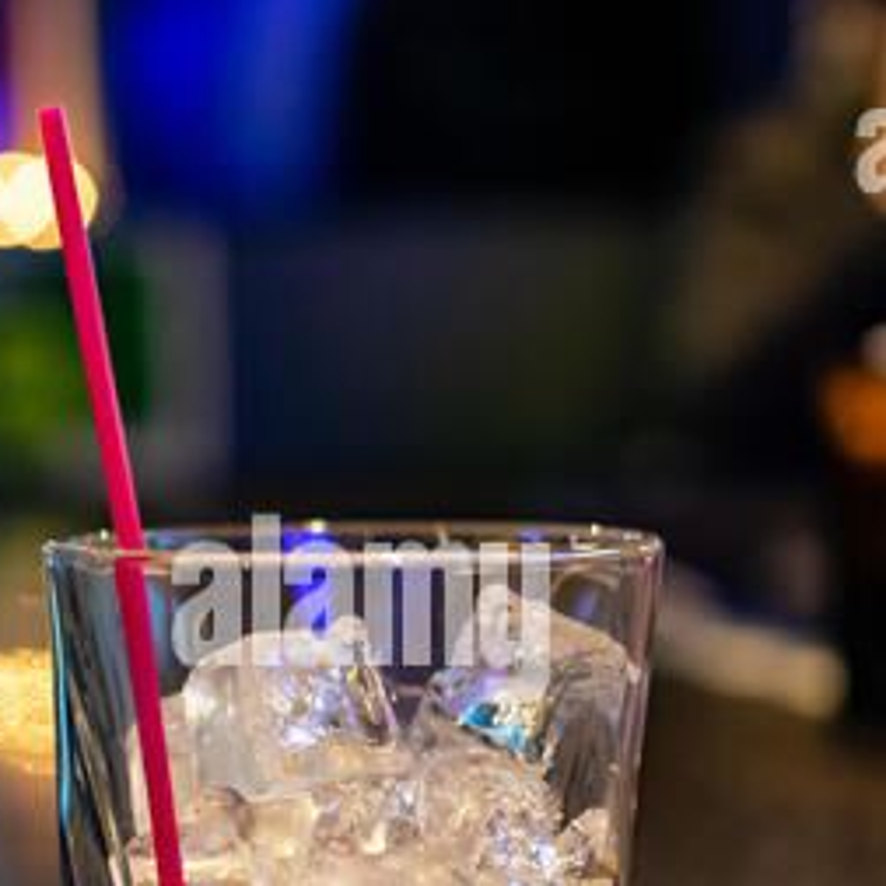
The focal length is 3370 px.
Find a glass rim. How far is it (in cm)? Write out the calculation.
Position in the image: (365, 534)
Edge pixels: (43, 548), (660, 541)
Apparent size = sqrt((660 - 43)^2 + (548 - 541)^2) = 617 px
Actual size: about 8.6 cm
Depth = focal length * actual size / apparent size = 3370 * 8.6 / 617 = 47.0 cm
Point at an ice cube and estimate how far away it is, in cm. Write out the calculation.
Position in the image: (534, 705)
Edge pixels: (439, 674), (618, 730)
Apparent size = sqrt((618 - 439)^2 + (730 - 674)^2) = 188 px
Actual size: about 2.6 cm
Depth = focal length * actual size / apparent size = 3370 * 2.6 / 188 = 46.6 cm
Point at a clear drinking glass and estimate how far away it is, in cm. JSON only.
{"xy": [355, 863], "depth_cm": 45.6}
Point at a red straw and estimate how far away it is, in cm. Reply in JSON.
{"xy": [131, 586], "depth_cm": 45.7}
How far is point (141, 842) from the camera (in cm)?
46.1
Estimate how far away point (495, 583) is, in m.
0.457
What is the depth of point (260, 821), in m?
0.461
